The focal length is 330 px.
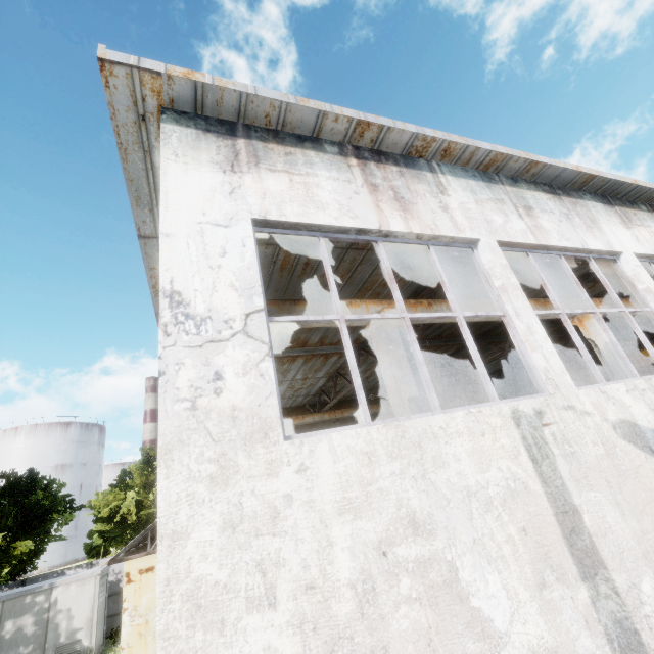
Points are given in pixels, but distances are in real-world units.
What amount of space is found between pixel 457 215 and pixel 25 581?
26844mm

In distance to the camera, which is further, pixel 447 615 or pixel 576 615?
pixel 576 615

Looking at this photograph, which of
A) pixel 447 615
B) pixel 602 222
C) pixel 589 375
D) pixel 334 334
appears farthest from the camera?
pixel 589 375

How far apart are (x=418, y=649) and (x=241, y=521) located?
1654 mm

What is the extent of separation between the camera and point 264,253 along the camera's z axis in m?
7.59

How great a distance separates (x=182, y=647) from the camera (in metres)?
2.08

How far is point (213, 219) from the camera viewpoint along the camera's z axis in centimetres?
378

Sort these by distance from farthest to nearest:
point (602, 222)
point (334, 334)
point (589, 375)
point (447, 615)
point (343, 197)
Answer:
point (589, 375) → point (334, 334) → point (602, 222) → point (343, 197) → point (447, 615)

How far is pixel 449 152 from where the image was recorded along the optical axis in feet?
19.8

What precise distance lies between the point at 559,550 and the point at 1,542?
2313 centimetres

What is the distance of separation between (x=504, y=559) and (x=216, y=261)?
406cm

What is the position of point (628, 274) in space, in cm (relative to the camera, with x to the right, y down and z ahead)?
(637, -111, 690)

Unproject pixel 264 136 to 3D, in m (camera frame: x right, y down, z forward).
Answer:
(-0.92, -2.80, 4.81)

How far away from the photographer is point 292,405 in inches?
848

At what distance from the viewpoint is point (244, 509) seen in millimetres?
2541

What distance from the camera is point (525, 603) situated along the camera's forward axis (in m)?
2.90

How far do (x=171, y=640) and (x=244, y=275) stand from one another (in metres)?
2.95

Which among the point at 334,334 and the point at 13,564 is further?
the point at 13,564

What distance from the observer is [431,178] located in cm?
581

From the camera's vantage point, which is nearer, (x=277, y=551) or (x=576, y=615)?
(x=277, y=551)

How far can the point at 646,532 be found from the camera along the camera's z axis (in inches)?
146

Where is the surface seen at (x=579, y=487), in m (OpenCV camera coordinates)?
(2.85, 1.81, 3.69)

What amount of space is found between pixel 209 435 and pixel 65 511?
91.0ft
